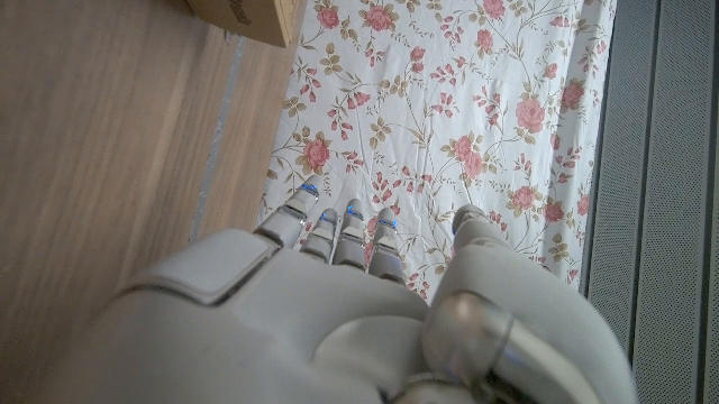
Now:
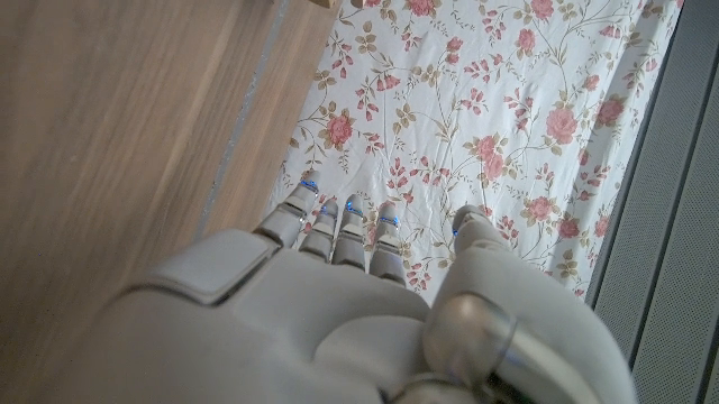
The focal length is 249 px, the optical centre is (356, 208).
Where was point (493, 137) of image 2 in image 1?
[469, 136]
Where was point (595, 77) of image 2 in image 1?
[554, 66]
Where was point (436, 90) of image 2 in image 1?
[406, 100]
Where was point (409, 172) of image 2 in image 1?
[392, 184]
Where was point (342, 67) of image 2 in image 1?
[310, 92]
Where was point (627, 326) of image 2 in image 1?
[622, 293]
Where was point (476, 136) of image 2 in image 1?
[452, 138]
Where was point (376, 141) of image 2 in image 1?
[355, 159]
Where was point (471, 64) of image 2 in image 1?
[436, 70]
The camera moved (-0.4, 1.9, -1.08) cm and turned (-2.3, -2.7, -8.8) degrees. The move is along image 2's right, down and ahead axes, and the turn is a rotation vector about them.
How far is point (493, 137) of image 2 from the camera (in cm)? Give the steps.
In image 1: (469, 136)
Lens distortion: small
Corrected for the turn = (469, 136) rotated by (2.3, 2.7, 8.8) degrees = (496, 143)
Disparity in y = 143 - 137 = 6 px, too small to triangulate
Estimated depth ~ 60.9 cm
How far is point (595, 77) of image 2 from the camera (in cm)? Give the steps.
In image 1: (554, 66)
Lens distortion: small, but non-square pixels can throw off triangulation
Estimated depth ~ 62.5 cm
